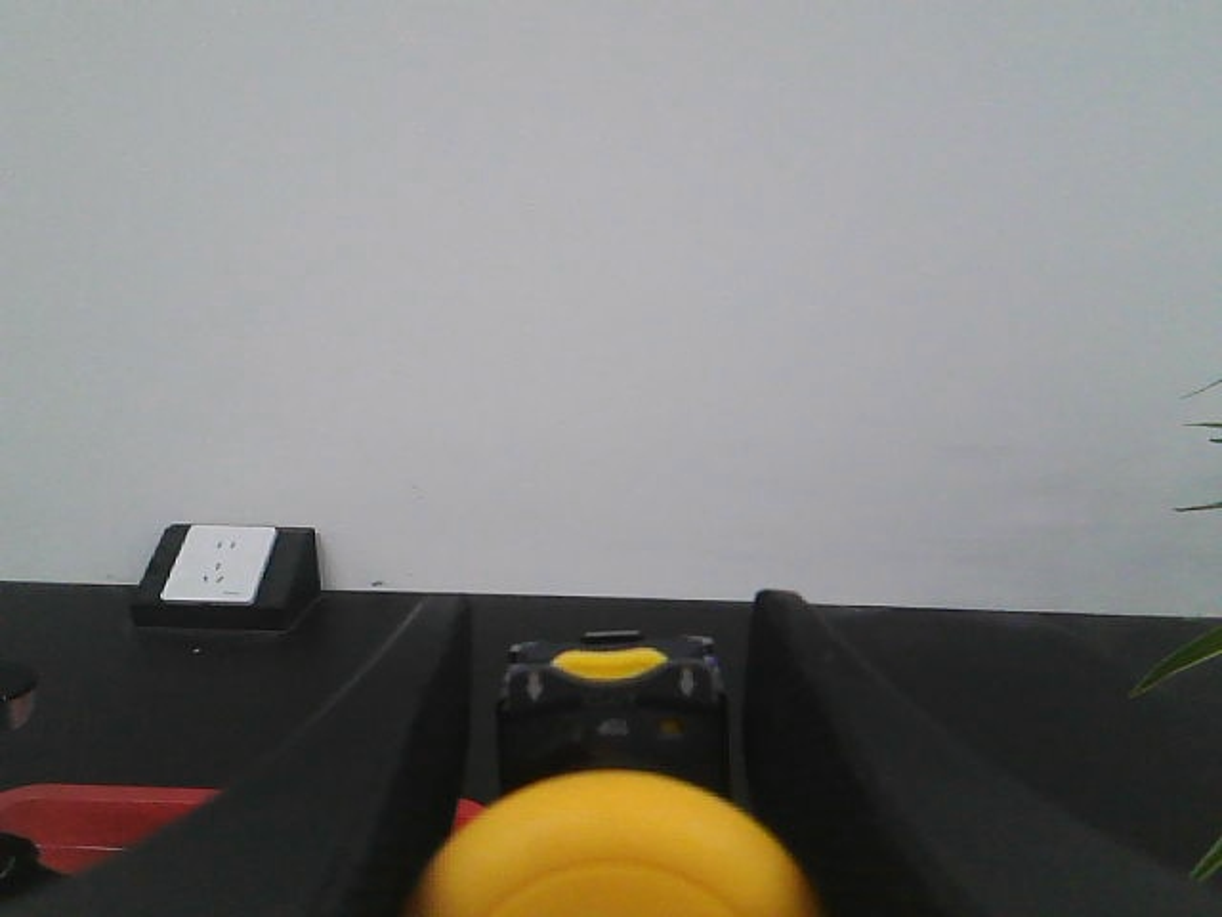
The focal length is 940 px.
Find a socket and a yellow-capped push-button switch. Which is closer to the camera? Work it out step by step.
Socket: pixel (218, 568), depth ~ 90.4 cm
Yellow-capped push-button switch: pixel (587, 663), depth ~ 10.0 cm
Comparison: 10.0 < 90.4
Closer to the camera: yellow-capped push-button switch
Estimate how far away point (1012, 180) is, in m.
0.812
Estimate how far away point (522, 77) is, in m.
0.798
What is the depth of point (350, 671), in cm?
81.8
